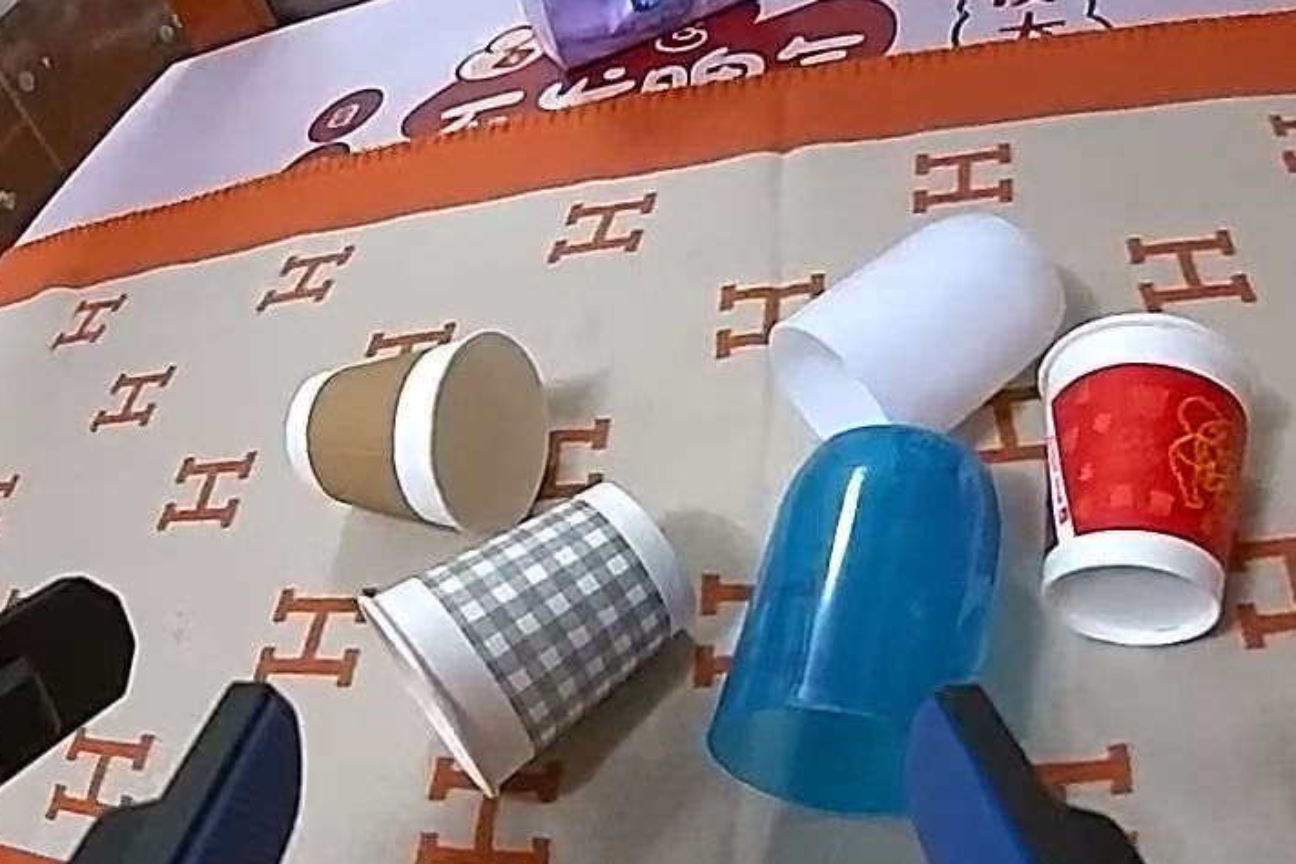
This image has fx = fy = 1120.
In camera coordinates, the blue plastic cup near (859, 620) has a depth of 28.7 cm.
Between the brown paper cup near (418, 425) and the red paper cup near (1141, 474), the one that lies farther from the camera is the brown paper cup.
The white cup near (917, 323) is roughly 6.3 cm across.
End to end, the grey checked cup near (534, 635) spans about 8.8 cm.
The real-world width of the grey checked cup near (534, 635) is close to 6.0 cm.
